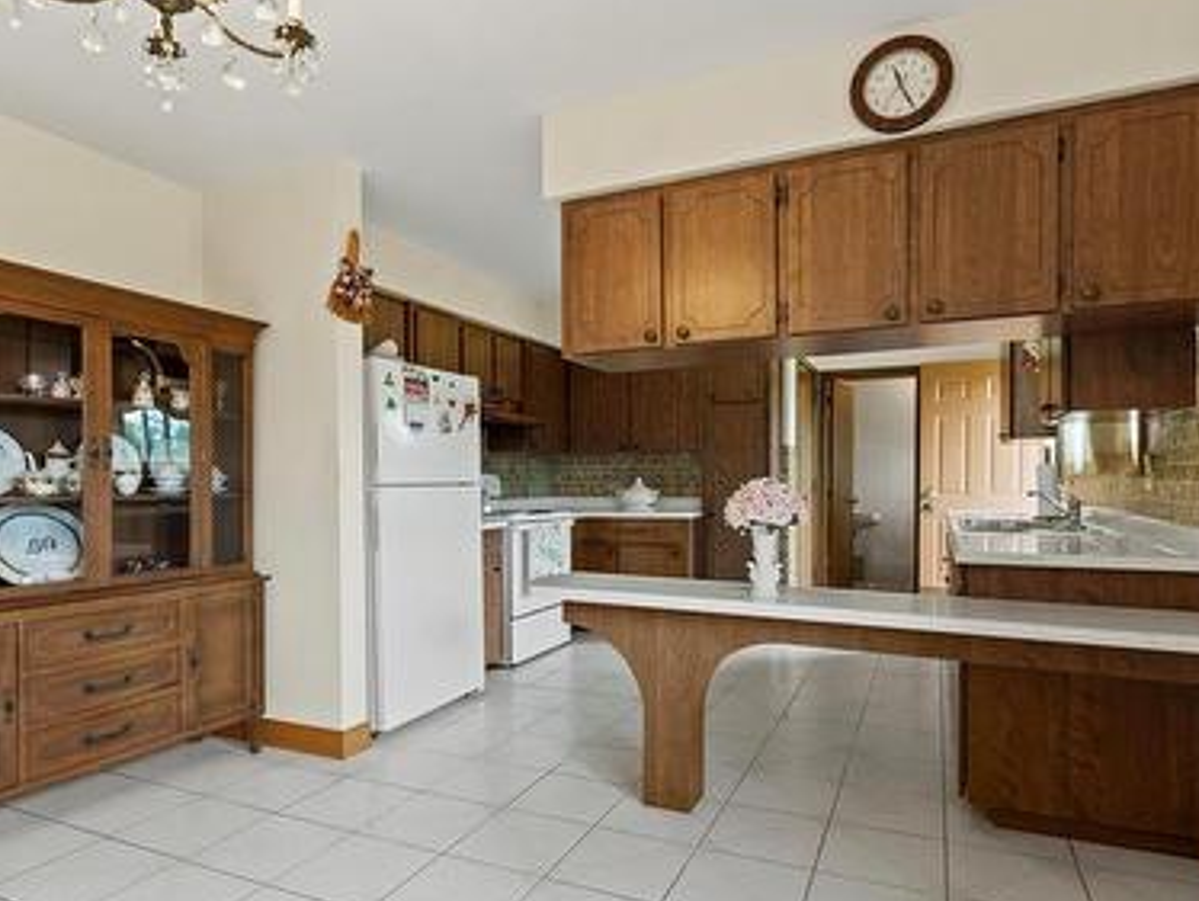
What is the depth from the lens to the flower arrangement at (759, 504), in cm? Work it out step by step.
Edge pixels: (723, 507), (805, 501)
Physical size parallel to the image plane ≈ 28.9 cm
Size in pixels = √((805 − 723)² + (507 − 501)²) = 82 px
Focal length ≈ 730 px
Distance = focal length × physical size ÷ size in pixels = 730 × 28.9 ÷ 82 = 257.3 cm
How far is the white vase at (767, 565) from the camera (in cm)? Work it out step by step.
Edge pixels: (765, 524), (766, 597)
Physical size parallel to the image plane ≈ 25.9 cm
Size in pixels = √((766 − 765)² + (597 − 524)²) = 73 px
Distance = focal length × physical size ÷ size in pixels = 730 × 25.9 ÷ 73 = 259.0 cm
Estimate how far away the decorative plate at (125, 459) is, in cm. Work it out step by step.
Edge pixels: (121, 433), (121, 487)
Physical size parallel to the image plane ≈ 20.8 cm
Size in pixels = 487 − 433 = 54 px
Distance = focal length × physical size ÷ size in pixels = 730 × 20.8 ÷ 54 = 281.2 cm
